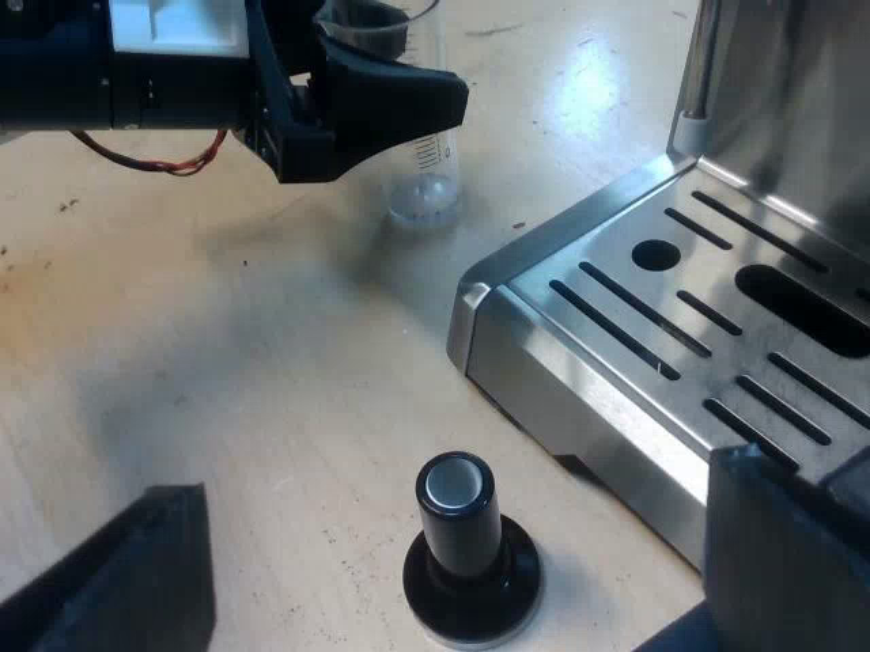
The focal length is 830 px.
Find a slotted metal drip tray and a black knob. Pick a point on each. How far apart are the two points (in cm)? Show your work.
Slotted metal drip tray: at (721, 313), depth ≈ 30.8 cm
Black knob: at (472, 564), depth ≈ 27.5 cm
Difference in the image plane ≈ 12.5 cm
Depth difference = 30.8 - 27.5 = 3.3 cm
Straight-line distance = sqrt(difference in the image plane^2 + depth difference^2) = sqrt(12.5^2 + 3.3^2) = 12.9 cm
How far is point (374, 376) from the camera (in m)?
0.380
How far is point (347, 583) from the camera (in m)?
0.313
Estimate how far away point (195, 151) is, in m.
0.519
